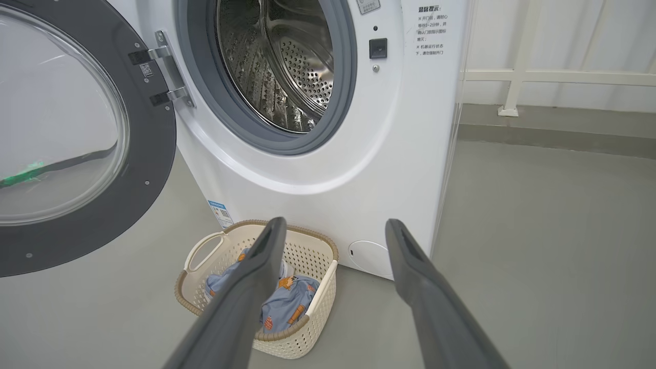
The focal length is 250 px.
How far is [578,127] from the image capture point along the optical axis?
0.85 metres

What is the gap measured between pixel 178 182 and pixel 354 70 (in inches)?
38.69

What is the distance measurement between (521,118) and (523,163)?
9.54 inches

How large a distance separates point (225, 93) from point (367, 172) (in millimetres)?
323

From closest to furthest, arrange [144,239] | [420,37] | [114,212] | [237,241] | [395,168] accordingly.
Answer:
1. [420,37]
2. [395,168]
3. [114,212]
4. [237,241]
5. [144,239]

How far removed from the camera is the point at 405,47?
0.895ft

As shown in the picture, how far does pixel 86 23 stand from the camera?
0.35 metres

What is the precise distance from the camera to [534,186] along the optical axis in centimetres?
73.1

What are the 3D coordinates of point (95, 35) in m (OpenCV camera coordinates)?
(-0.343, -0.221, 0.359)

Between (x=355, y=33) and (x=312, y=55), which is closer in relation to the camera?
(x=355, y=33)

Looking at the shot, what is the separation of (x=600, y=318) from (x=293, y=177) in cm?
61.1

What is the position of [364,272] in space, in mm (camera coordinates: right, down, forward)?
(88, 202, 574)

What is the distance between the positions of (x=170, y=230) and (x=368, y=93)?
2.516ft

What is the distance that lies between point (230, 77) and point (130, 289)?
0.58 metres

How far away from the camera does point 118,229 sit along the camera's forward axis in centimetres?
44.6

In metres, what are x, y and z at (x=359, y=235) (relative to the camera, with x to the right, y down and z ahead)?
(0.064, 0.100, 0.487)

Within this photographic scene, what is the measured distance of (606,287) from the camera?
0.46m

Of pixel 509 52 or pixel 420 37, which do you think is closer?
pixel 420 37

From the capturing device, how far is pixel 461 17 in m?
0.24

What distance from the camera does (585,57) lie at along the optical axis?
2.701 ft

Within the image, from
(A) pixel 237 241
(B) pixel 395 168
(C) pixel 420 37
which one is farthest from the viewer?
(A) pixel 237 241

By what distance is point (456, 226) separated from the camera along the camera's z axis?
0.65m

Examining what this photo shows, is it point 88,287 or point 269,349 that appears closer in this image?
point 269,349
